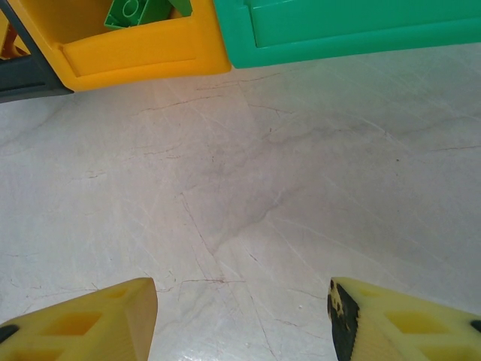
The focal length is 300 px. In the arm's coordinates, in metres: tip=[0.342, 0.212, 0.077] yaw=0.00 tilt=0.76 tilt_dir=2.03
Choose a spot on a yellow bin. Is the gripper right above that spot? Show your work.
Yellow bin: pixel (91, 56)
Spot straight below the gripper: (290, 273)
Offset right in the image ≈ -0.105 m
Offset up in the image ≈ 0.128 m
Image right, in the arm's axes = (cos(yaw), sin(yaw)) = (cos(0.00), sin(0.00)) = (1.000, 0.000)
Image up, in the arm's axes = (-sin(yaw), cos(yaw)) = (0.000, 1.000)
Move = offset right × image right + offset up × image up = -0.105 × (1.000, 0.000) + 0.128 × (0.000, 1.000) = (-0.105, 0.128) m
New position = tip + move = (0.342, 0.212) + (-0.105, 0.128) = (0.237, 0.340) m
Distance to move = √((-0.105)² + 0.128²) = 0.166 m
Lined up (within 0.02 m)? 0.166 ≥ 0.02, so no
